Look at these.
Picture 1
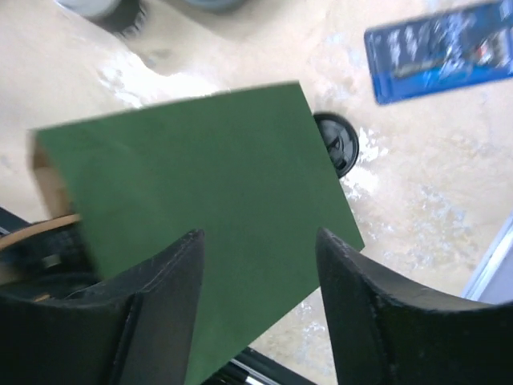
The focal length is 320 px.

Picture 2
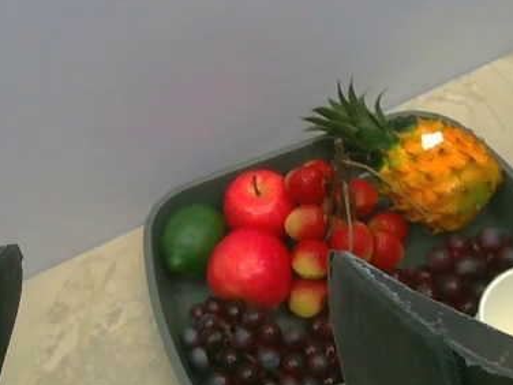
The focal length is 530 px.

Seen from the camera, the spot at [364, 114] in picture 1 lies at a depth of 43.5 cm.
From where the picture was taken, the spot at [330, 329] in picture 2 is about 47.6 cm away.
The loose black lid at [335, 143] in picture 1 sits 41.9 cm from the camera.
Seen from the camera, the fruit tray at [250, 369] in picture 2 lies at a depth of 43.3 cm.
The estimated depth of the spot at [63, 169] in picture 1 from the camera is 19.9 cm.
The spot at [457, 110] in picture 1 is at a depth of 42.3 cm.
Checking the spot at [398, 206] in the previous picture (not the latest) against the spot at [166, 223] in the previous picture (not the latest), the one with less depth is the spot at [166, 223] in the previous picture (not the latest).
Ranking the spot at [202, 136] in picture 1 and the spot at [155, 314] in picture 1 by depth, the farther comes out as the spot at [202, 136] in picture 1.
